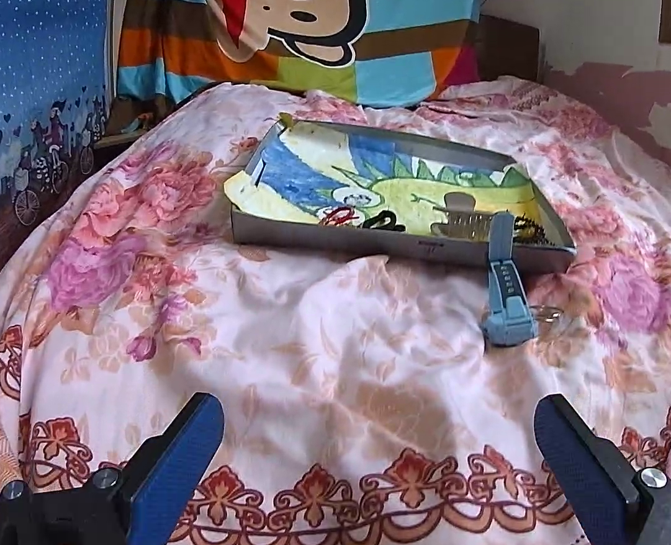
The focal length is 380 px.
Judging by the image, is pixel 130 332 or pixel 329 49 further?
pixel 329 49

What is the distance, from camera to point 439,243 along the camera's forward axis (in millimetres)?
333

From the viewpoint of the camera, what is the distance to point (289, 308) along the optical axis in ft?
0.909

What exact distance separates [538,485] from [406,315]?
0.176 meters

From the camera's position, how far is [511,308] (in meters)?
0.272

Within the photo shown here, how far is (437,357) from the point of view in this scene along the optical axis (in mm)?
244

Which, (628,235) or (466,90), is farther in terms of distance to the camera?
(466,90)

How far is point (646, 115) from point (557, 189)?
1004mm

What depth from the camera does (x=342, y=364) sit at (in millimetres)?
247

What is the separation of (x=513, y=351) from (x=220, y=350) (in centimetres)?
21.0

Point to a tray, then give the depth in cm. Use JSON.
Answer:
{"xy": [324, 236], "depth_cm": 33.9}

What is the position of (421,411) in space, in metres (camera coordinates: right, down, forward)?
(0.042, 0.070, 0.178)

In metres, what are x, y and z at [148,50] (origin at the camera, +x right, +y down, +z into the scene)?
(-0.742, -0.847, 1.159)

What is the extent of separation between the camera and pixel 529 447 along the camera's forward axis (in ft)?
0.531

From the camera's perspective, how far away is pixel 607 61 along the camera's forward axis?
3.774 feet

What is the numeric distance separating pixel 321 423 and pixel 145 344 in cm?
13.8

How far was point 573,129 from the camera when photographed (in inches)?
43.23

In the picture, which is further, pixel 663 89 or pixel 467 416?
pixel 663 89
